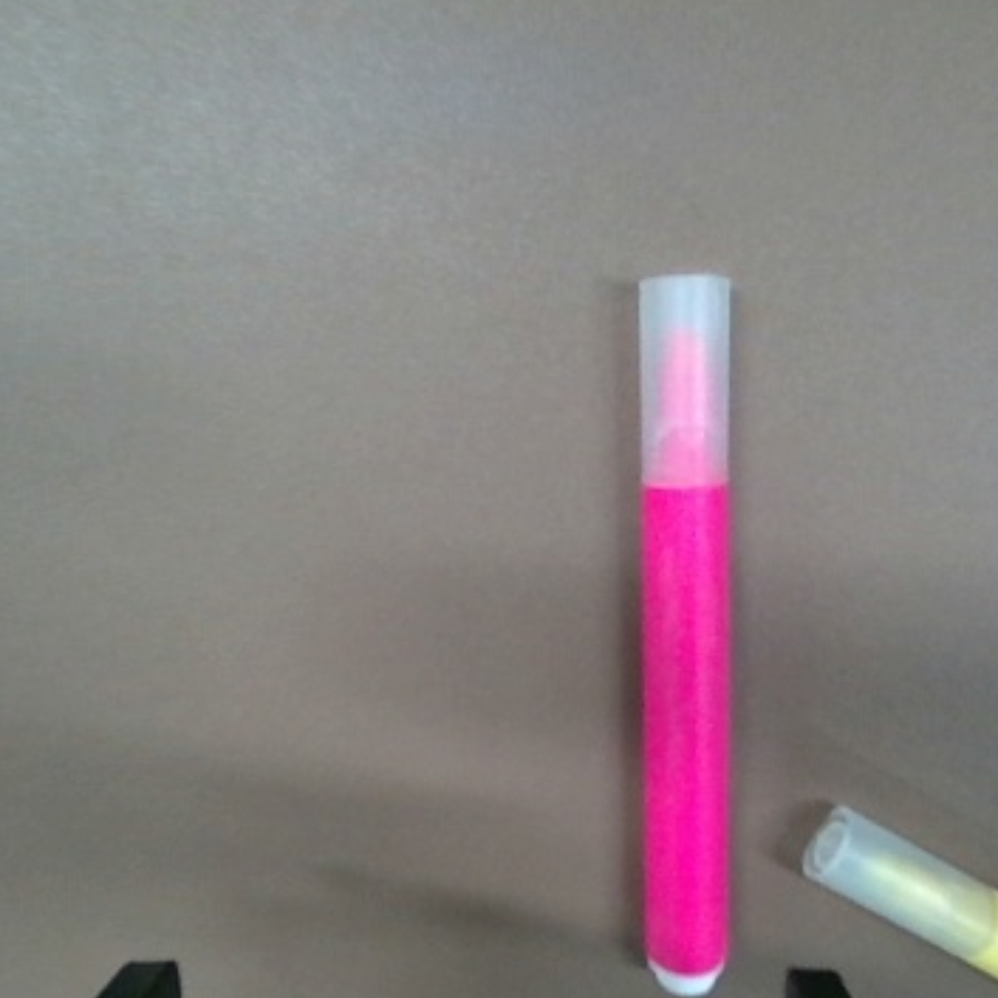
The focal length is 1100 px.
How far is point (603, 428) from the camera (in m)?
0.197
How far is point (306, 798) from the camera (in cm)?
21.0
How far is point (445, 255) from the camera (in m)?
0.190
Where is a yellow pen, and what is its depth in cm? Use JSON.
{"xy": [858, 855], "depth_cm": 20.5}
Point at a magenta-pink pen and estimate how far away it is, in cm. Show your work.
Location: (682, 303)
Endpoints: (684, 275), (689, 993)
Size in pixels = √((689 - 684)² + (993 - 275)²) = 718 px
Real size ≈ 13.1 cm
Depth = focal length · real size / size in pixels = 1100 · 13.1 / 718 = 20.1 cm
